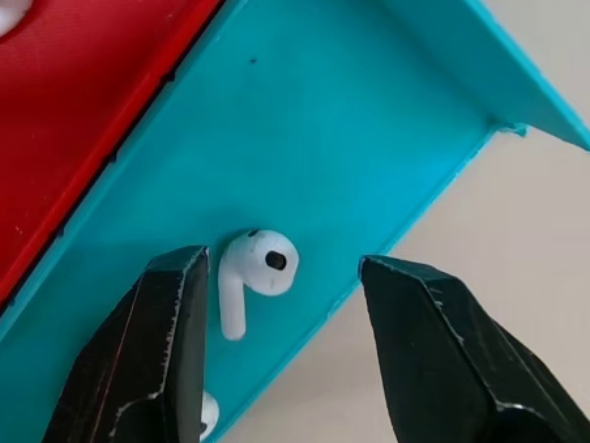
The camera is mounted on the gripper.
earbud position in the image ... (x=253, y=268)
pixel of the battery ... no battery in this image
